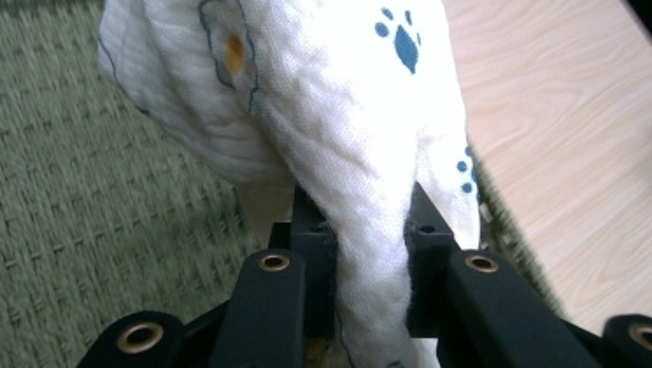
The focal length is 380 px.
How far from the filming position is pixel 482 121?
372 mm

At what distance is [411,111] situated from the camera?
8.2cm

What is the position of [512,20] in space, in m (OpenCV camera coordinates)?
(0.221, -0.194, 0.448)

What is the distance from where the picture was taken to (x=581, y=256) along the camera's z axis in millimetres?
362

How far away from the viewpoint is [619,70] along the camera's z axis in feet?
1.636

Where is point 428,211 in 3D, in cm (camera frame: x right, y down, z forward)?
(2.3, 0.6, 8.7)

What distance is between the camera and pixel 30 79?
230mm

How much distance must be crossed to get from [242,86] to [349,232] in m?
0.039

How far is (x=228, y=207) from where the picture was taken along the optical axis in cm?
24.9

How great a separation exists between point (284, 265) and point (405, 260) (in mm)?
26

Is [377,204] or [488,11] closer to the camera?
[377,204]

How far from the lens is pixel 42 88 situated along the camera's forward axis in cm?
23.1

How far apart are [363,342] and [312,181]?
3.6 centimetres

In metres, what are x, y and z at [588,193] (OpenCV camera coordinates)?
(0.271, 0.010, 0.395)

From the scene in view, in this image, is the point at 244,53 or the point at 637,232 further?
the point at 637,232

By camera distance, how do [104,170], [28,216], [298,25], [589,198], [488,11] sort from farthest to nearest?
1. [488,11]
2. [589,198]
3. [104,170]
4. [28,216]
5. [298,25]

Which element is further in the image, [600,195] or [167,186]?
[600,195]

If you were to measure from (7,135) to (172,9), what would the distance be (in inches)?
8.06

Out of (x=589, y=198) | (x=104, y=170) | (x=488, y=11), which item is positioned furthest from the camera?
(x=488, y=11)

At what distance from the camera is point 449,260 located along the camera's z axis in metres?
0.076

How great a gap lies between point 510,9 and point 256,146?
477 millimetres

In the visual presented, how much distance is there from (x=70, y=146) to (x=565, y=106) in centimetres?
47.7

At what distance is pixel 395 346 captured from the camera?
3.19 inches
